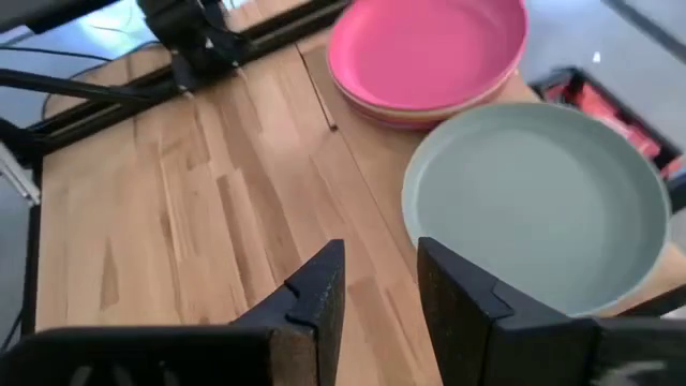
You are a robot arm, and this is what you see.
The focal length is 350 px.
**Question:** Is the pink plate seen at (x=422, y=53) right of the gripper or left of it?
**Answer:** right

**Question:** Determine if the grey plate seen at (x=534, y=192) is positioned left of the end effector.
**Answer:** no

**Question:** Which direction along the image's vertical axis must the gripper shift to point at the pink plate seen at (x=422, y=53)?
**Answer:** up

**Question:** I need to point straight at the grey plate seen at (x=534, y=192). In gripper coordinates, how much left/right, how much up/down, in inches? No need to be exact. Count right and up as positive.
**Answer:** (6, -2)

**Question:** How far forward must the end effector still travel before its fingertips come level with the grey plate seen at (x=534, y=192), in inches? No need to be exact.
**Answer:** 7

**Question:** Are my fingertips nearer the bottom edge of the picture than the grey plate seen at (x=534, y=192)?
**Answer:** yes

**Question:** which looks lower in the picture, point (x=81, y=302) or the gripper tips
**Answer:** point (x=81, y=302)

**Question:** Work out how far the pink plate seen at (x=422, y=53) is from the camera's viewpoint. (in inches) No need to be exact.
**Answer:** 14

